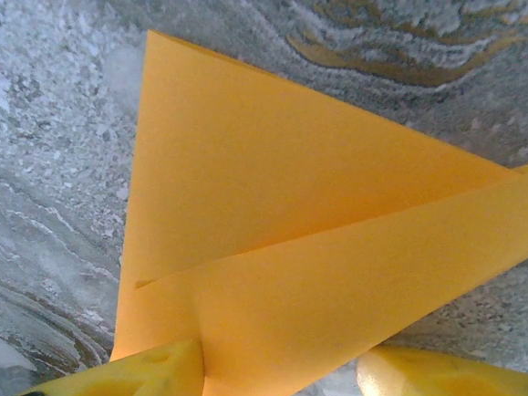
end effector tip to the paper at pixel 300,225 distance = 3.9 centimeters
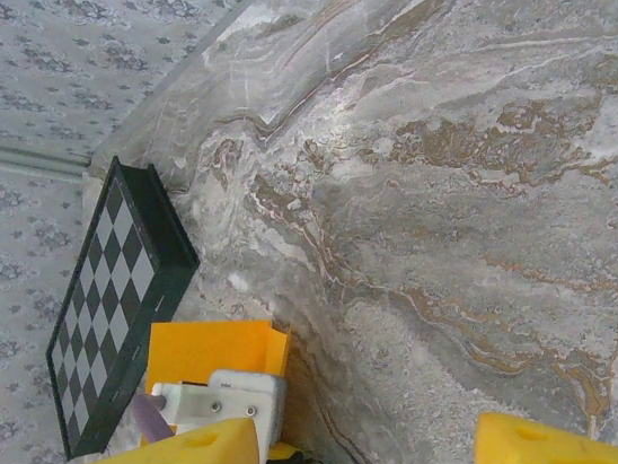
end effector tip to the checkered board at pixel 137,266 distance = 42.4 centimeters
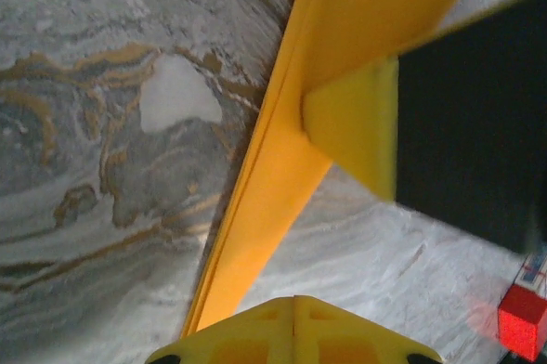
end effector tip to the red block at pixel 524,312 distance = 29.9 centimeters
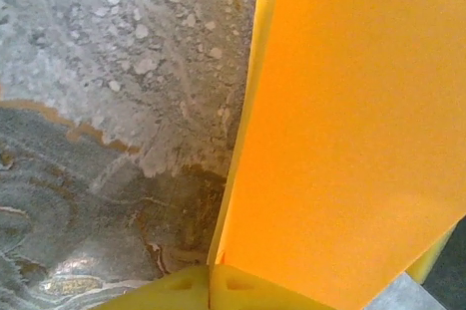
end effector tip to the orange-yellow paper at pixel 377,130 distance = 7.1 centimeters
